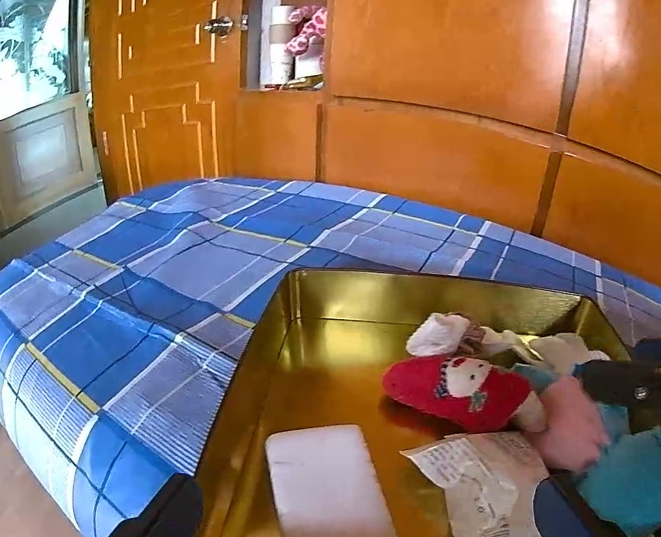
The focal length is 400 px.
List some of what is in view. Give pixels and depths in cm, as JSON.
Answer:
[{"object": "orange wood-panelled wall", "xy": [502, 66], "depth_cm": 49.3}, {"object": "bed", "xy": [123, 308], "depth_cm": 37.5}, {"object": "gold tray", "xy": [267, 373], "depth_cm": 27.9}, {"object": "red Santa sock", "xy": [456, 393], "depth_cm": 23.5}, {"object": "crumpled plastic wrapper", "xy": [489, 504], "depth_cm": 16.0}]

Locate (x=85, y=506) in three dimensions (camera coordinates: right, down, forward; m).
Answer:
(-0.187, 0.158, 0.215)

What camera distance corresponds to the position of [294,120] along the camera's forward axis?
712mm

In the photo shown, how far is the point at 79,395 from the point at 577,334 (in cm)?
44.1

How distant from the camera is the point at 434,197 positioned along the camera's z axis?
634mm

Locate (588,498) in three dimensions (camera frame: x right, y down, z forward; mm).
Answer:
(138, 116, 154)

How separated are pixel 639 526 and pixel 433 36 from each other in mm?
627

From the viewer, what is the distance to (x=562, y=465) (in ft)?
0.61

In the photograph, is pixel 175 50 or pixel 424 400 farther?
pixel 175 50

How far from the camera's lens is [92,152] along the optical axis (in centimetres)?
299.7

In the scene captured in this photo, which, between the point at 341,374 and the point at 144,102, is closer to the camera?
the point at 341,374

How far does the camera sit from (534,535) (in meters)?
0.14

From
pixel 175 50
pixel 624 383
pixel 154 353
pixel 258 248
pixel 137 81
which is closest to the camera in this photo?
pixel 624 383

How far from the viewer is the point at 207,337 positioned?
1.093ft

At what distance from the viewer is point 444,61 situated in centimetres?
53.3

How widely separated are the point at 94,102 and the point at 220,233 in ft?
5.20

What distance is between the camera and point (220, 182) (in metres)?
0.75

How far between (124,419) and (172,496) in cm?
20.8
